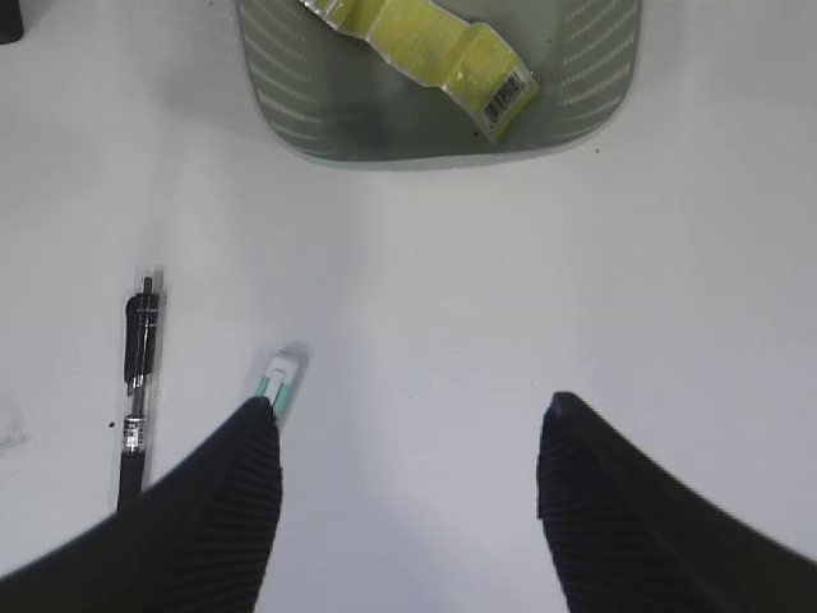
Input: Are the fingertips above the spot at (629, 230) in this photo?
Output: No.
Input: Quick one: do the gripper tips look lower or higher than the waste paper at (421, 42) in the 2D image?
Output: The gripper tips are lower in the 2D image.
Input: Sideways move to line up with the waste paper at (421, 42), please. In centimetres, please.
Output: Close to 1.4 cm right.
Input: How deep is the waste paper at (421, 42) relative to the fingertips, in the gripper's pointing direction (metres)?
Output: Approximately 0.239 m.
